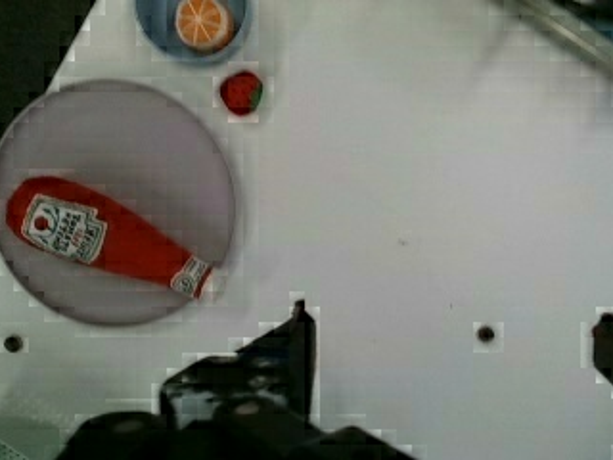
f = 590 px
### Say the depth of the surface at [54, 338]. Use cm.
62.6 centimeters

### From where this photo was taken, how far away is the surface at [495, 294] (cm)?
60.9 centimeters

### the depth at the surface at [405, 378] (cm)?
60.8 centimeters

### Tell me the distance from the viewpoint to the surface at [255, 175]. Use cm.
61.6 centimeters

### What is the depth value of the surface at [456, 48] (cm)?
61.1 centimeters

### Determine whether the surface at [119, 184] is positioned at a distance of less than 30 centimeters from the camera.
no

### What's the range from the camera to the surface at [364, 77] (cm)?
61.6 centimeters

